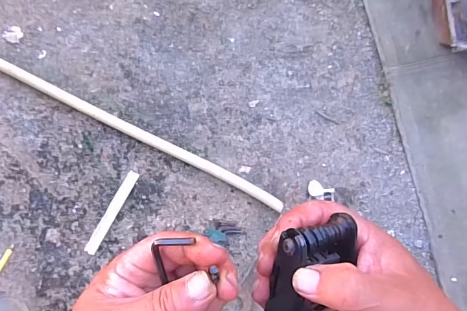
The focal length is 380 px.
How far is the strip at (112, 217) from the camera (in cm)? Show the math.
Edge pixels: (134, 172), (87, 254)
Physical span ~ 18.2 cm
Span in pixels = sqrt((134 - 87)**2 + (254 - 172)**2) = 95 px
Distance from the camera = focal length * physical span / span in pixels = 380 * 18.2 / 95 = 72.8 cm
